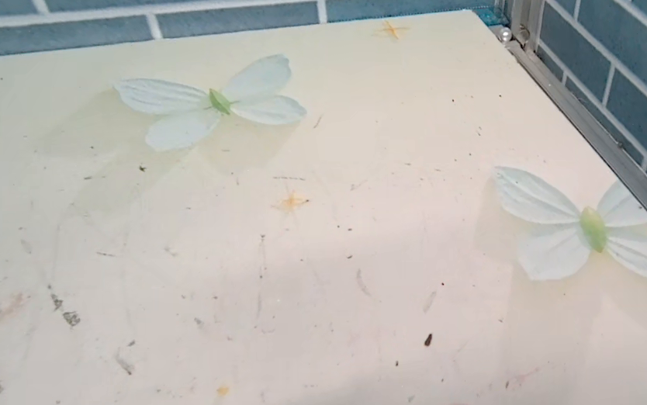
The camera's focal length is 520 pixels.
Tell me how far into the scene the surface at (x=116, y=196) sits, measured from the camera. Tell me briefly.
From the viewpoint of this photo, the surface at (x=116, y=196) is 31.4 centimetres away.
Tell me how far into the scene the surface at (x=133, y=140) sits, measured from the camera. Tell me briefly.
From the viewpoint of this photo, the surface at (x=133, y=140) is 34.9 centimetres away.
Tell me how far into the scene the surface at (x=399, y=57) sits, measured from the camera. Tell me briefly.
From the viewpoint of this photo, the surface at (x=399, y=57) is 39.8 centimetres away.
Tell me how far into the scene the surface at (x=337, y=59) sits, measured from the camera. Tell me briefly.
From the viewpoint of this photo, the surface at (x=337, y=59) is 40.3 centimetres away.
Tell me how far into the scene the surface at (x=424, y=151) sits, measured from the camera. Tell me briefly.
From the viewpoint of this photo, the surface at (x=424, y=151) is 31.7 centimetres away.
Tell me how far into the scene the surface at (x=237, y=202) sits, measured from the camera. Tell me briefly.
From the viewpoint of this photo, the surface at (x=237, y=202) is 30.1 centimetres away.
